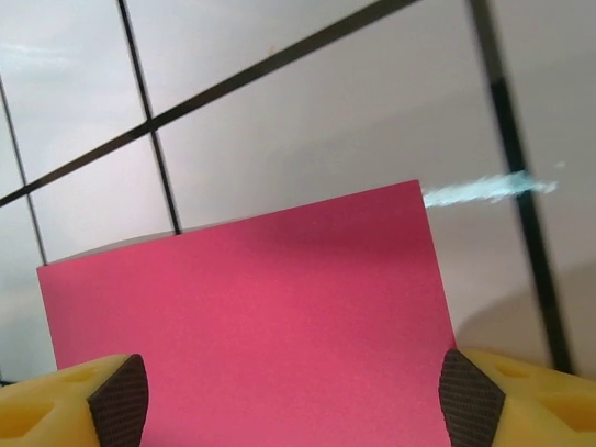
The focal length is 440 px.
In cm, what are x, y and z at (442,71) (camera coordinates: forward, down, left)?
(8.6, -3.0, -2.9)

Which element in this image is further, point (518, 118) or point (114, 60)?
point (114, 60)

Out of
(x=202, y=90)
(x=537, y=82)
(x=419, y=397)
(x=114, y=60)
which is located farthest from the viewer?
(x=114, y=60)

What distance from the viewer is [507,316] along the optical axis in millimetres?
88

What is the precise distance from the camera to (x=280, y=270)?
0.12m

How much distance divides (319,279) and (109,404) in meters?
0.06

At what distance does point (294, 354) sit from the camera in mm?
118

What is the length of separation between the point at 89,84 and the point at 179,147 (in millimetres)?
52

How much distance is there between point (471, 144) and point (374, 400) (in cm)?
6.5

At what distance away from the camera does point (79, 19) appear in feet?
0.49

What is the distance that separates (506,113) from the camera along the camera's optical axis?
81mm

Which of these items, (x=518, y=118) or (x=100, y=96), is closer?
(x=518, y=118)

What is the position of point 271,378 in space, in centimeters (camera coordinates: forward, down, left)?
(12.4, 4.4, 0.8)

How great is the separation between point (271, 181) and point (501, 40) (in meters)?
0.06

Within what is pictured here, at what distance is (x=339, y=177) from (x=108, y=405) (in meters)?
0.07

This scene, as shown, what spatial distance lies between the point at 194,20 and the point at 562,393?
0.12 metres

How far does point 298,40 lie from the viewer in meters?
0.10

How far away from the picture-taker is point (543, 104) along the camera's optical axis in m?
0.08

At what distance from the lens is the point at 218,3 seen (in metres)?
0.11

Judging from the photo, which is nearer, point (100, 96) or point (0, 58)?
point (100, 96)

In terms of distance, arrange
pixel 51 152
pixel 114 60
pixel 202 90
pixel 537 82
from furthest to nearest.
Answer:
pixel 51 152, pixel 114 60, pixel 202 90, pixel 537 82

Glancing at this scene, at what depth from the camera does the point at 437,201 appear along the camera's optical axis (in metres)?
0.09

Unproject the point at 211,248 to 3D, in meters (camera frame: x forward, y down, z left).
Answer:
(0.128, 0.007, 0.026)
